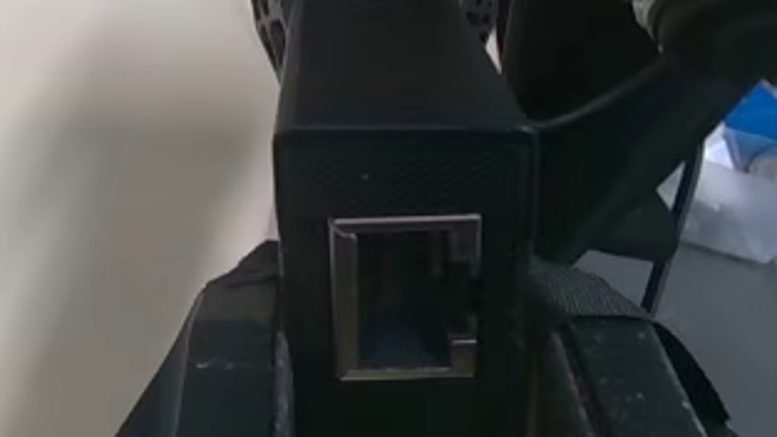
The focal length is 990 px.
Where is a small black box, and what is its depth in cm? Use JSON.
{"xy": [403, 343], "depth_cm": 7.9}
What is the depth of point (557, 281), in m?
0.08
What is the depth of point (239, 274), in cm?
8.9
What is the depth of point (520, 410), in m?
0.08
